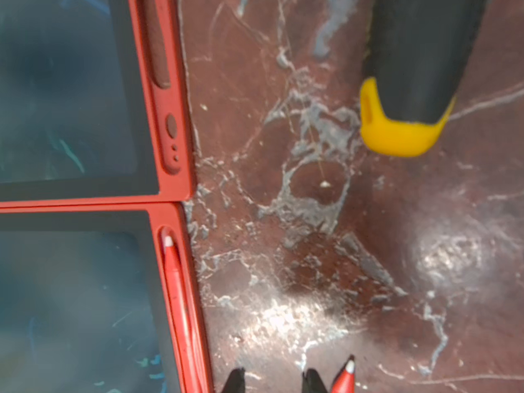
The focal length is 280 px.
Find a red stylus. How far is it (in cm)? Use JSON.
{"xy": [343, 386], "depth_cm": 12.0}
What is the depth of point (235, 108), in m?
0.11
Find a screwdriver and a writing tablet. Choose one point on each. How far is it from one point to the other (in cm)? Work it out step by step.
Screwdriver: at (427, 11), depth ≈ 6.4 cm
Writing tablet: at (41, 287), depth ≈ 15.9 cm
Gap in the image plane ≈ 18.4 cm
Depth gap = 15.9 - 6.4 = 9.5 cm
Total distance = sqrt(gap in the image plane^2 + depth gap^2) = sqrt(18.4^2 + 9.5^2) = 20.7 cm
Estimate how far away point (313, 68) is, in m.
0.10
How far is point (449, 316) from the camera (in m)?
0.10
